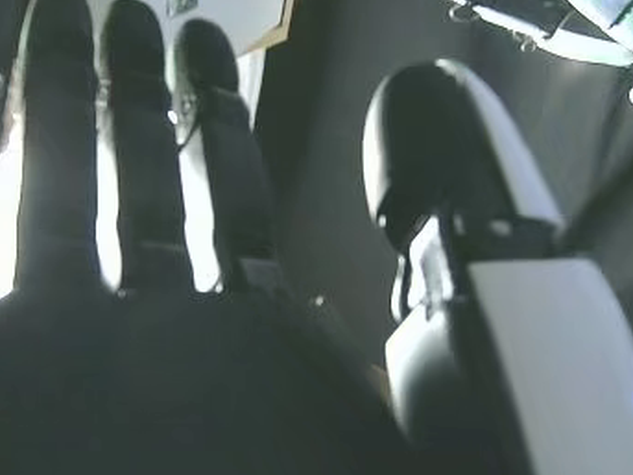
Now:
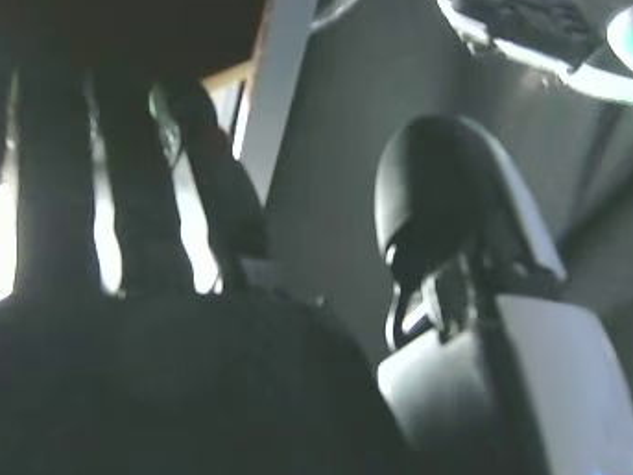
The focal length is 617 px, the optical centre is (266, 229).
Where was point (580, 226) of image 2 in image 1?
[599, 197]
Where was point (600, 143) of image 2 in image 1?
[613, 118]
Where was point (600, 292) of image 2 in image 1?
[619, 262]
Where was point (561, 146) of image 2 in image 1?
[575, 119]
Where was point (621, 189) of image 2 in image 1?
out of view
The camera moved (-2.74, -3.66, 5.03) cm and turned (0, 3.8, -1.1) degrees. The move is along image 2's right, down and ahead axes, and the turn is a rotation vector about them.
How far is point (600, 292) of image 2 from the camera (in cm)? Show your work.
Match in image 1: (619, 262)
Lens distortion: small
Without the rotation = (619, 262) rotated by (0, -3.8, 1.1) degrees = (566, 267)
Parallax in x = 566 - 600 = -34 px
Pixels from centre = 566 - 266 = 300 px
Depth = (focal length * move right - pixels from centre * move ahead) / parallax = (617 * (-2.74) - 300 * 5.03) / (-34) = (-1690.58 - 1509) / (-34) = -3199.58 / (-34) = 94.1 cm
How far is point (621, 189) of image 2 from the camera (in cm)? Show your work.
Match in image 1: out of view, so can't triangulate
Depth by eye: about 88.7 cm
